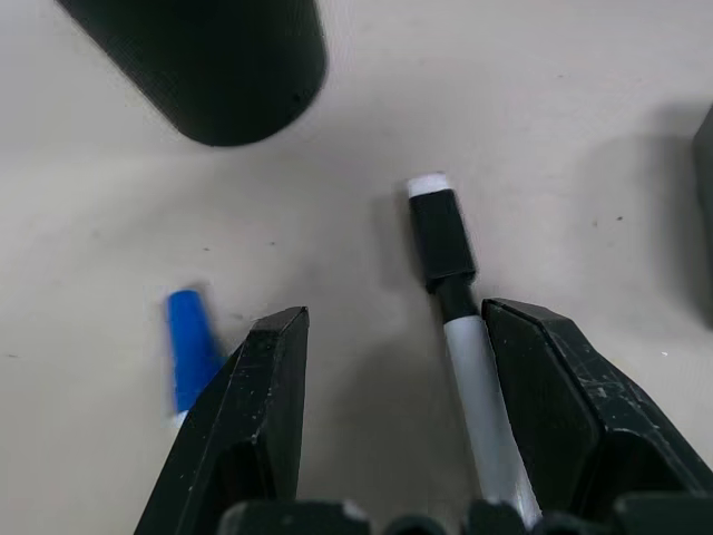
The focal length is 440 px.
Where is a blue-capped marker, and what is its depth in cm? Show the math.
Position in the image: (188, 346)
Opposite edges: (172, 359), (219, 356)
Size in pixels = √((219 - 172)² + (359 - 356)²) = 47 px
True size ≈ 1.3 cm
Distance = focal length · true size / size in pixels = 440 · 1.3 / 47 = 12.2 cm
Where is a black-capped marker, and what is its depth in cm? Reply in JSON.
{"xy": [452, 290], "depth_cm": 11.2}
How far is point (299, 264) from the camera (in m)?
0.128
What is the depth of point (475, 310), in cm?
11.0
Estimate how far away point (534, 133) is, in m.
0.130
